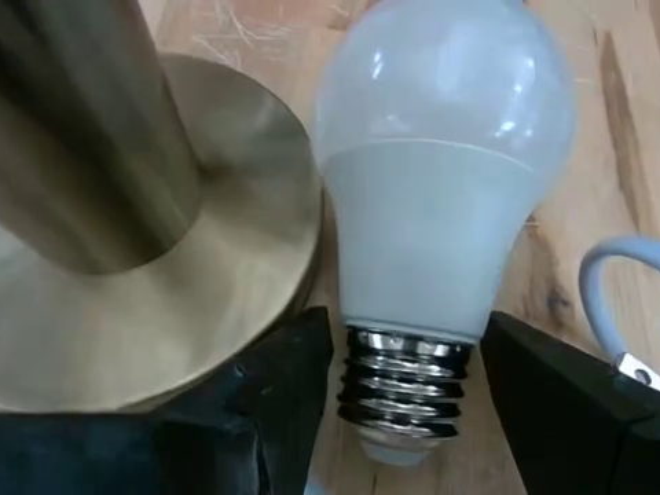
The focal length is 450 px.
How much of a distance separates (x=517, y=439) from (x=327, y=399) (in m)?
0.04

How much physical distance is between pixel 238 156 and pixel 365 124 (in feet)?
0.14

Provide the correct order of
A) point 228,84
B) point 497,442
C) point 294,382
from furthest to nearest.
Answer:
point 228,84 > point 497,442 > point 294,382

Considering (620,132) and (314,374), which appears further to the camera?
(620,132)

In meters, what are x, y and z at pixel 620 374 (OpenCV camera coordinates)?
(0.047, 0.020, 0.069)

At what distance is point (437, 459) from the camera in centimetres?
9.8

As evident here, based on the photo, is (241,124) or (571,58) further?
(571,58)

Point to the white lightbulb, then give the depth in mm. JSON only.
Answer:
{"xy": [436, 206], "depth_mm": 78}

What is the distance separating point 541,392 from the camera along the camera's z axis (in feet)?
0.24

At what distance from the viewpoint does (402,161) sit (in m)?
0.08

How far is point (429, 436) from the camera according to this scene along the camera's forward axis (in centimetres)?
7.8

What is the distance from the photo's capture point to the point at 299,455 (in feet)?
0.26

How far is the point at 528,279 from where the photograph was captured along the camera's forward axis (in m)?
0.12

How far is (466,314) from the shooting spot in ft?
0.26

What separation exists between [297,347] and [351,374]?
1.2 cm

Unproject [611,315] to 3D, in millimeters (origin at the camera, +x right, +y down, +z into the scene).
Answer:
(75, 18, 115)

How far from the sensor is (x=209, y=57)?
0.479 ft

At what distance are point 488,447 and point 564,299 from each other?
4.5cm
